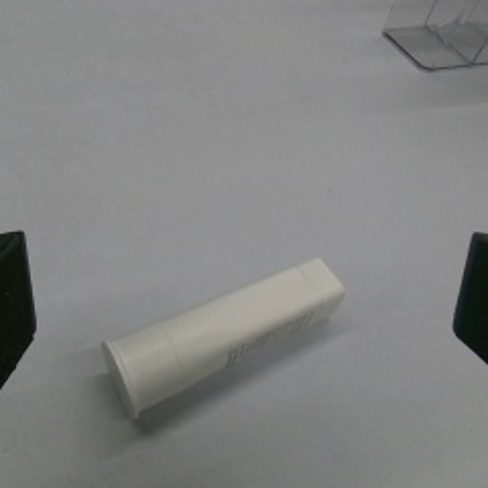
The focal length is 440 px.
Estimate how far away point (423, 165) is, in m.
0.251
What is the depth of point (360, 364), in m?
0.172
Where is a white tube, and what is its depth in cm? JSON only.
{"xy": [169, 354], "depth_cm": 14.3}
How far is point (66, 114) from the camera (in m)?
0.243
